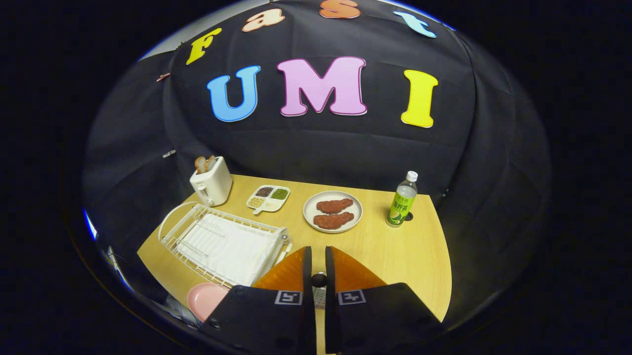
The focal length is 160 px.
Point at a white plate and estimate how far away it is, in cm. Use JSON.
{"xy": [328, 195], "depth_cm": 59.3}
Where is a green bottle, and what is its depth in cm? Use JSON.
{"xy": [407, 188], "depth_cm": 38.4}
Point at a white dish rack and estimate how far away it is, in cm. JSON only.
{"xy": [227, 245], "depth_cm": 40.2}
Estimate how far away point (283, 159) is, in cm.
75.8
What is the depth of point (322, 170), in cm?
75.8
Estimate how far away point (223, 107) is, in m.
0.616
